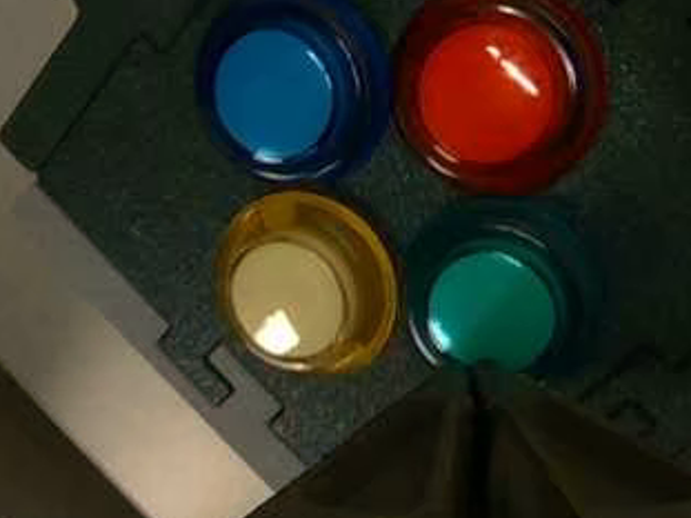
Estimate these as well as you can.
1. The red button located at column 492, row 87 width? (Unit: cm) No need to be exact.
About 2 cm.
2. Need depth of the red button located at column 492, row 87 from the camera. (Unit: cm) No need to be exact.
About 14 cm.
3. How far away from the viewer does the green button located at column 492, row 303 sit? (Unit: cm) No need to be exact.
About 15 cm.
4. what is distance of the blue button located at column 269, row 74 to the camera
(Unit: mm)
About 150 mm.
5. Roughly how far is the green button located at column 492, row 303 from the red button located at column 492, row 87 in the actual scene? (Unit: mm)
About 34 mm.
